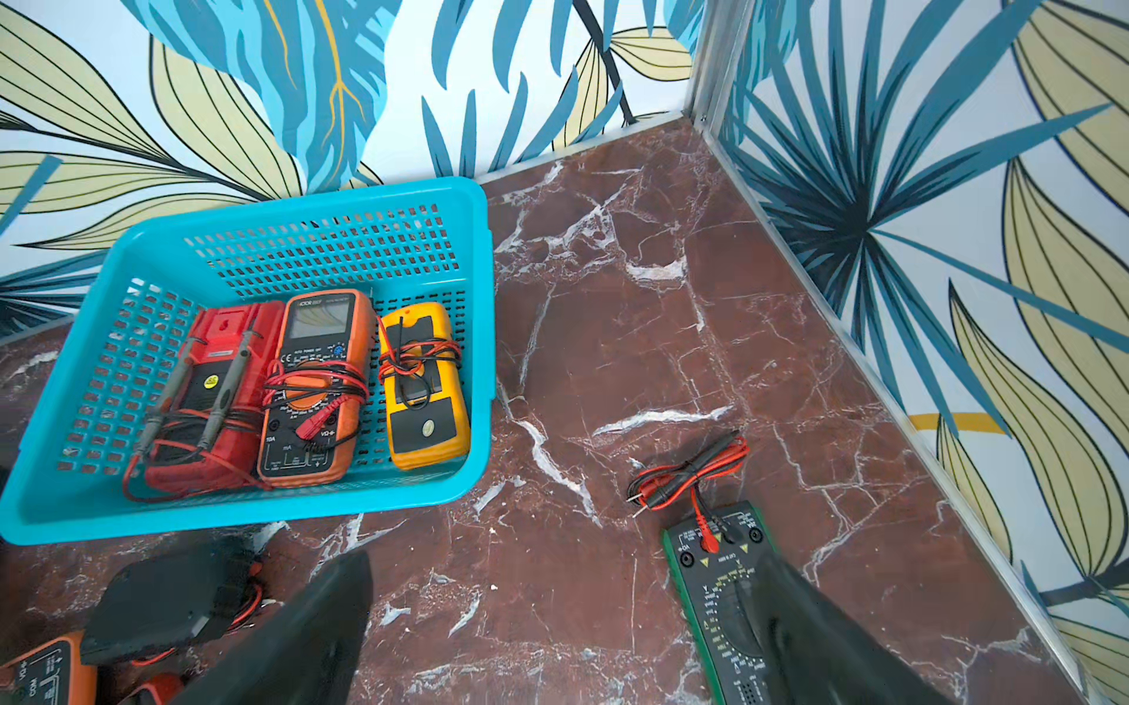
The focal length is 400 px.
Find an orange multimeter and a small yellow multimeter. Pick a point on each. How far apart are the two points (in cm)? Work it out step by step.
Orange multimeter: pixel (315, 385), depth ≈ 35.3 cm
Small yellow multimeter: pixel (421, 353), depth ≈ 36.6 cm
Gap across the image ≈ 9.4 cm
Depth gap = 36.6 - 35.3 = 1.3 cm
Distance = √(gap across the image² + depth gap²) = √(9.4² + 1.3²) = 9.5 cm
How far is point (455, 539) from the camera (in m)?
0.345
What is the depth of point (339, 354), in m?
0.369
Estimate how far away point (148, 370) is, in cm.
37.1
